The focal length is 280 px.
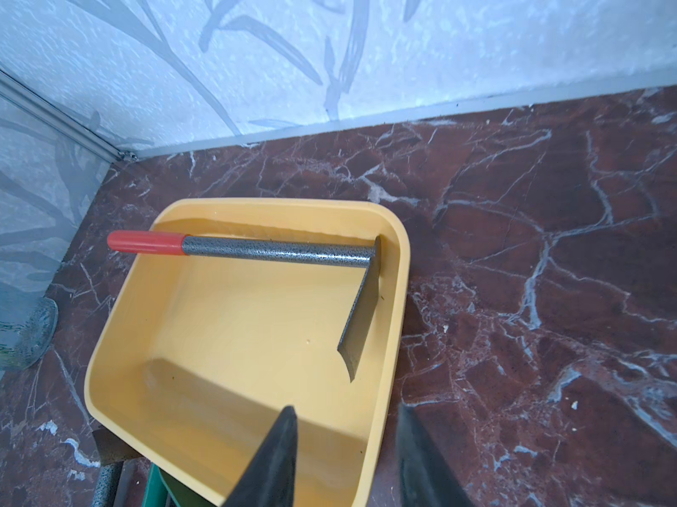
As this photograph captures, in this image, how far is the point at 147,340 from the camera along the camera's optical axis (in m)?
0.386

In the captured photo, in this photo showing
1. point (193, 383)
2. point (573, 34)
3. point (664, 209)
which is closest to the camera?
point (664, 209)

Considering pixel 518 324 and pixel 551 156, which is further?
pixel 551 156

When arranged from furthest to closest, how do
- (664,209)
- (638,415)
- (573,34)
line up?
1. (573,34)
2. (664,209)
3. (638,415)

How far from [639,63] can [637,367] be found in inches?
11.29

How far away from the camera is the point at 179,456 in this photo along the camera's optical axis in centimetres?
25.8

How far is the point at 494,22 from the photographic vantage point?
288 mm

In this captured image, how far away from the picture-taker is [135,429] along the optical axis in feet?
0.945

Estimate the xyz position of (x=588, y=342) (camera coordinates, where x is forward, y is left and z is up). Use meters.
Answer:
(0.220, -0.197, -0.065)

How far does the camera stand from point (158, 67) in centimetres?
44.8

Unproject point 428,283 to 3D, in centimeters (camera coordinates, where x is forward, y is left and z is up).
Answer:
(28.6, -9.1, -2.8)

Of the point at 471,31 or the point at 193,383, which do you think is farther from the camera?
the point at 193,383

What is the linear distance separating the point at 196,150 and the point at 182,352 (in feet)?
1.164

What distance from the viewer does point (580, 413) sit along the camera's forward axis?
207mm

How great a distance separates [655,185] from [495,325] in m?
0.174

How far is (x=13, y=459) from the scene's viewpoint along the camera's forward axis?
445mm

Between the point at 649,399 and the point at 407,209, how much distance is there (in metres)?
0.238

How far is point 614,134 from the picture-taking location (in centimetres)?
26.4

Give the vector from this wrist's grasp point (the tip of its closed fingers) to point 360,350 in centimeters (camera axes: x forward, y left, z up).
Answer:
(15.8, -1.7, -2.9)

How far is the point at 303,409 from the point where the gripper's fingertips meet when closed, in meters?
0.218

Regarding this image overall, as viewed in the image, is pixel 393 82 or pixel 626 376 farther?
pixel 393 82

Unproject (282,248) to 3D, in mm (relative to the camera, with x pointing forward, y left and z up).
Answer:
(307, 59, 5)

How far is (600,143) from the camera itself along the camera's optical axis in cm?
26.6

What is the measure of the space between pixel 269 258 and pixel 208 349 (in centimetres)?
14.7

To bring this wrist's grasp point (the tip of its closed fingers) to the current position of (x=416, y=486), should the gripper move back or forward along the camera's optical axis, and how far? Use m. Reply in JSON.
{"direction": "back", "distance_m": 0.025}

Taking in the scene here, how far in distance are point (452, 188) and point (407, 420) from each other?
0.275 m

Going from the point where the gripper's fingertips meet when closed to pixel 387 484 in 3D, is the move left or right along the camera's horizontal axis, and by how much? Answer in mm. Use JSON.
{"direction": "right", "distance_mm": 39}
